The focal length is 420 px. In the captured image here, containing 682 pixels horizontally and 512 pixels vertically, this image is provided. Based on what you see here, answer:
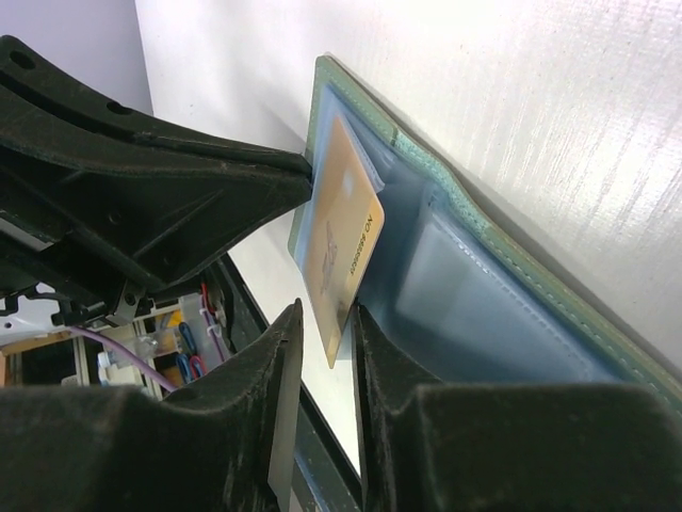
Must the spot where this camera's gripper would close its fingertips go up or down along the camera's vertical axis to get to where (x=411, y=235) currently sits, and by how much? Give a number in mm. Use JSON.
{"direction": "up", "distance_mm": 27}

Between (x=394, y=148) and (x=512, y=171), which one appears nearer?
(x=512, y=171)

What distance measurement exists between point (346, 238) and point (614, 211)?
0.279 feet

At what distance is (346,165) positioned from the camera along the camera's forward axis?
0.473 feet

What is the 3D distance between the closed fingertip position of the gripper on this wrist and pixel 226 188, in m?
0.067

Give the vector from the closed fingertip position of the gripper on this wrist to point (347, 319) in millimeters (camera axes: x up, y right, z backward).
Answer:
(-3, 8, -7)

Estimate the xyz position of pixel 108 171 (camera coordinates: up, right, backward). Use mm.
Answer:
(31, -83, -146)

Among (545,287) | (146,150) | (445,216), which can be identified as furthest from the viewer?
(146,150)

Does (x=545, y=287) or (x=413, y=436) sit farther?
(x=545, y=287)

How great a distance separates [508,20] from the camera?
90 millimetres

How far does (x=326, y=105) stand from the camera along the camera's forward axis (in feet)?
0.517

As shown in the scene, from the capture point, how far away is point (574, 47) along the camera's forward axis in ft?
0.262

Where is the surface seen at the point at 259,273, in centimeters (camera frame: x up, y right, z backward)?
(-1.1, -6.2, -30.9)

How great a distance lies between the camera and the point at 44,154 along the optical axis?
0.446ft

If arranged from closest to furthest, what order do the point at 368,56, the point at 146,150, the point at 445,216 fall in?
1. the point at 445,216
2. the point at 368,56
3. the point at 146,150

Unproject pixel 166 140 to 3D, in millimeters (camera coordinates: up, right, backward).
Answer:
(47, -70, -165)

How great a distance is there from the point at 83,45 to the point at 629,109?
672 millimetres

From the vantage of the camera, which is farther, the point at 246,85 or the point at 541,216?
the point at 246,85

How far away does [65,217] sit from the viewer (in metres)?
0.152

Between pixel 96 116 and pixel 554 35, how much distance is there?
0.507 ft

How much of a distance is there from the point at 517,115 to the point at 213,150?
12.0cm

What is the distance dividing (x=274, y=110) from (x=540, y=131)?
0.507 ft

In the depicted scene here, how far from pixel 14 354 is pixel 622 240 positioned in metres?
2.842

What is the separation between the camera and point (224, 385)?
3.12 inches

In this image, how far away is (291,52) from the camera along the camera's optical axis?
183 mm

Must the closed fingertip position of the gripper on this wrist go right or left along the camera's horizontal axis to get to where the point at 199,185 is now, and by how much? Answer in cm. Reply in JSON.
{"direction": "left", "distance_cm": 5.1}

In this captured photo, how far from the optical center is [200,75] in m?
0.324
